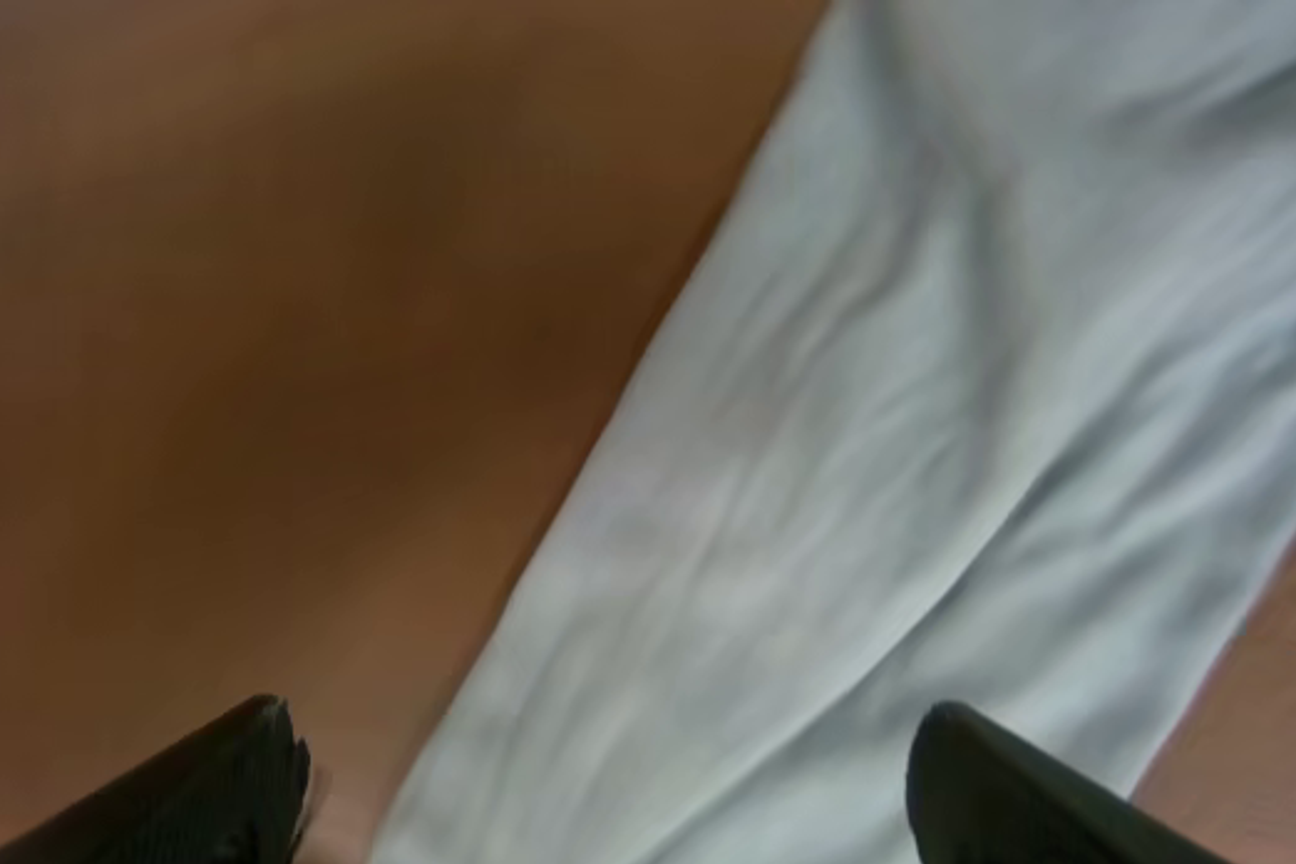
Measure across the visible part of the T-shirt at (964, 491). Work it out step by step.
Real size ~ 16.2 cm
Edges: (663, 326), (1233, 639)
Size in pixels = sqrt((1233 - 663)**2 + (639 - 326)**2) = 650 px
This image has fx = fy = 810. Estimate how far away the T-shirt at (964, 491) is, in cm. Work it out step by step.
Distance from the camera = focal length * real size / size in pixels = 810 * 16.2 / 650 = 20.2 cm
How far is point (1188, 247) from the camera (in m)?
0.196
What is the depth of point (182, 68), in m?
0.342
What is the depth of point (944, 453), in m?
0.211
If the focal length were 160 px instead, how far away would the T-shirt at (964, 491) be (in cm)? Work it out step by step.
Distance from the camera = focal length * real size / size in pixels = 160 * 16.2 / 650 = 4.0 cm
